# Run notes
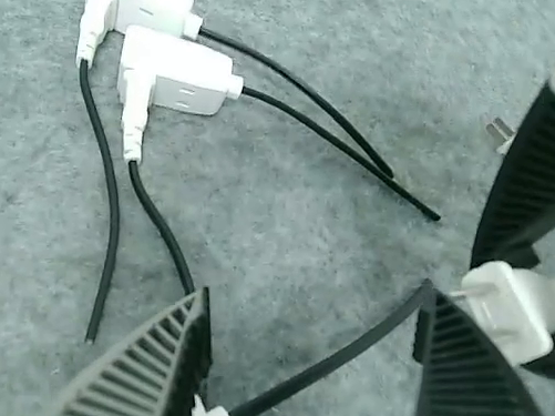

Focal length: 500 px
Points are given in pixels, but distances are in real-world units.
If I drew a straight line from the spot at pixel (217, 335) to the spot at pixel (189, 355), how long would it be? Approx. 95 mm
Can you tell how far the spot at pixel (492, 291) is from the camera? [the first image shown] Approx. 128 mm
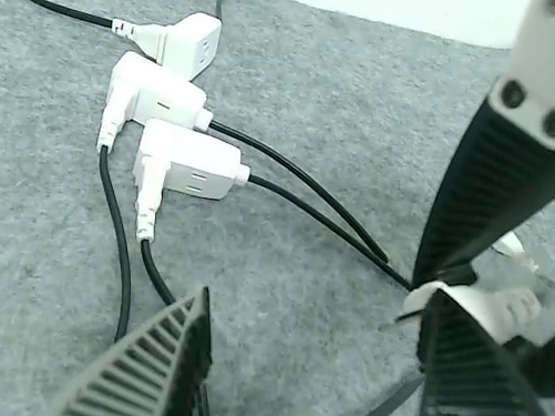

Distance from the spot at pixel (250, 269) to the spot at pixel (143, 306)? Approx. 59 mm
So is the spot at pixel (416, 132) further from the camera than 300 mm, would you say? Yes
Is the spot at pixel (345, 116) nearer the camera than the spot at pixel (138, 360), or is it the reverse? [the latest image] The spot at pixel (138, 360)
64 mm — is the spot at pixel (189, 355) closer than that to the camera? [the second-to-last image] No
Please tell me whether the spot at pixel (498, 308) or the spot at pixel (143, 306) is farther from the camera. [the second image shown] The spot at pixel (143, 306)
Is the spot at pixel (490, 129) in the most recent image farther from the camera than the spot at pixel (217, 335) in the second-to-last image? No
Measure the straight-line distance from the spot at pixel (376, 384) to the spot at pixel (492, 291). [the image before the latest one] Approx. 100 mm
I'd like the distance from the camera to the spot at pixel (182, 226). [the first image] Approx. 217 mm
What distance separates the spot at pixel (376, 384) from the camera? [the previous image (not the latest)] Approx. 212 mm
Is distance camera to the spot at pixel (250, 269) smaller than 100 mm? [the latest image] No
